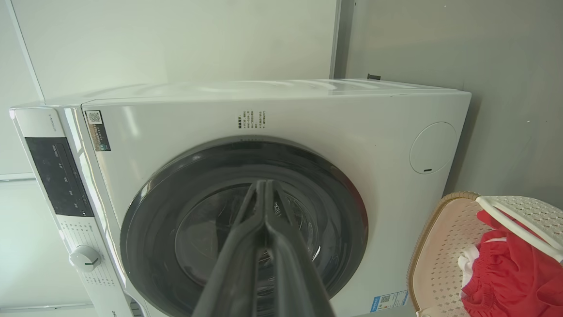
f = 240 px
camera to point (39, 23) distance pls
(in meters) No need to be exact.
0.84 meters
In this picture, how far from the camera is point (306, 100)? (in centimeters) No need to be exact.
42 centimeters
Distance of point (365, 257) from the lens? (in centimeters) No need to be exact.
57 centimeters
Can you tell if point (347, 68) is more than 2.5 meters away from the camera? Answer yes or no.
no
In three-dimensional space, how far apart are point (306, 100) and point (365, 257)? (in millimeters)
404 millimeters
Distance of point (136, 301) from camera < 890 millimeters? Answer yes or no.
yes
